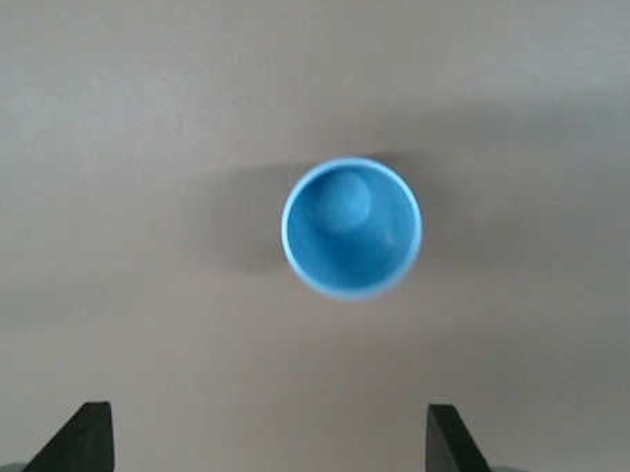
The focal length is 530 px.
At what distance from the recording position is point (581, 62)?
1.232 feet

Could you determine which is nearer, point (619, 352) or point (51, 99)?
point (51, 99)

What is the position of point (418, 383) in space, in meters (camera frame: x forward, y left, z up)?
(0.423, -0.082, -0.116)

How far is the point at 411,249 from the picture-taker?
30.6 centimetres

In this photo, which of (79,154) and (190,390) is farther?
(190,390)

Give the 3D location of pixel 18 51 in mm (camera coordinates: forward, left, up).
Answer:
(359, 204, 127)

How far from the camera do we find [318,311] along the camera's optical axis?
0.407 m

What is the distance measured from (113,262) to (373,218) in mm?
195

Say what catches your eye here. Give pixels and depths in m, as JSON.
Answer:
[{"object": "blue cup", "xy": [351, 229], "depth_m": 0.394}]

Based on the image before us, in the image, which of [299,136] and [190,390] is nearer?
[299,136]

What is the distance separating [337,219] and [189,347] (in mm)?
151

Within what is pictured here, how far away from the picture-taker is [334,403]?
16.68 inches

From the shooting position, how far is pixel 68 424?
135 millimetres

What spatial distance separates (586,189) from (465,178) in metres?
0.091

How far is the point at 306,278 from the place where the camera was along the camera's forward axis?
29.5cm

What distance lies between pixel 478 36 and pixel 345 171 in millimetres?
130

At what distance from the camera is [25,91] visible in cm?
36.5

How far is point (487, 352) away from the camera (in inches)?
16.50
